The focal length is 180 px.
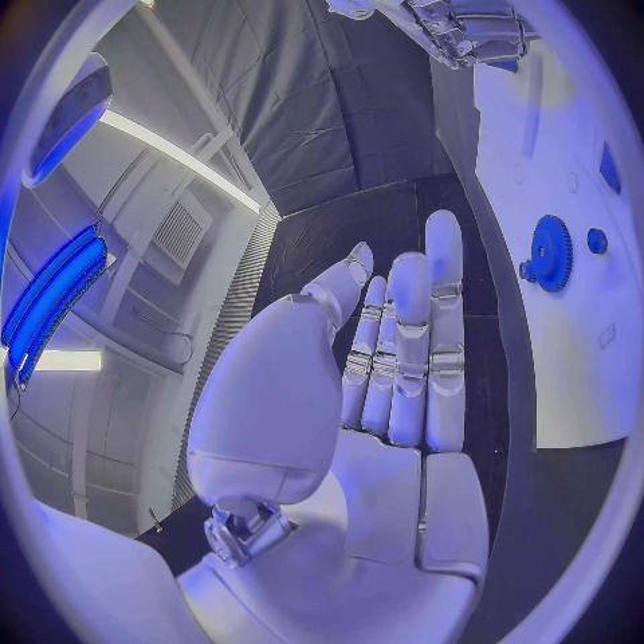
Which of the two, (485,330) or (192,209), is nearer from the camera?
(485,330)

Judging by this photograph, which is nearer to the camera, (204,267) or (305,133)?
(305,133)

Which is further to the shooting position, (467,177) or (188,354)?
(188,354)

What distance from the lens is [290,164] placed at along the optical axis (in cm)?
115.2

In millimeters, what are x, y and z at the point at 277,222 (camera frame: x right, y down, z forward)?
(-452, -766, 1588)

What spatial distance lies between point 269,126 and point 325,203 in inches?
25.08

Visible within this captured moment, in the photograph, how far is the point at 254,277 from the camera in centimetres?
141.3

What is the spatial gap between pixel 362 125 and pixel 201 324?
1.85 meters

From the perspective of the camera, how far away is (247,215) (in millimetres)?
1998

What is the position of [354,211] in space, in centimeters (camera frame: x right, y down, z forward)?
(20.2, -61.5, 115.2)

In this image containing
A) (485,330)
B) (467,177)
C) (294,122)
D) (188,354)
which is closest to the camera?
(467,177)

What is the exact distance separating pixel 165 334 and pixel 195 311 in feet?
1.39

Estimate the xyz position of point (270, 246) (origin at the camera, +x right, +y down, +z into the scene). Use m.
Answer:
(-0.468, -0.530, 1.469)

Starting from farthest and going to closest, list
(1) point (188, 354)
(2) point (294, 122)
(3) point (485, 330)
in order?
1. (1) point (188, 354)
2. (2) point (294, 122)
3. (3) point (485, 330)

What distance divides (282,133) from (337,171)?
44.4cm

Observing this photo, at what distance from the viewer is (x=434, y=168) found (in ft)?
3.03

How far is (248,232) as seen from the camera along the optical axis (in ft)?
5.95

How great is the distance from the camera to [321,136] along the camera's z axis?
962 mm

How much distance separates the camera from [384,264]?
901mm

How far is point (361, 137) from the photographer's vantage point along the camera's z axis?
925 millimetres

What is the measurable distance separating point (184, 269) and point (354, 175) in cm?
184.2

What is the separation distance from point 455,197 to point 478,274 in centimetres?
43.7

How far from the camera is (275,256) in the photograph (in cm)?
137.2
